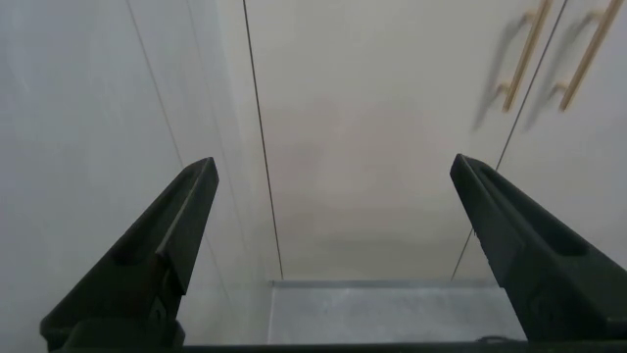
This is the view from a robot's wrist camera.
depth reading for the grey floor at (393, 314):
75.0 cm
closer to viewer the spot at pixel (572, 75) vs the spot at pixel (376, 255):
the spot at pixel (572, 75)
farther from lens, the spot at pixel (421, 82) or the spot at pixel (293, 331):
the spot at pixel (293, 331)
camera-to-spot at pixel (288, 146) distance:
49.0 cm
the spot at pixel (313, 142) camera range:
48.7 cm
distance between the spot at pixel (572, 75) and the grey floor at (393, 314):
58.5 cm
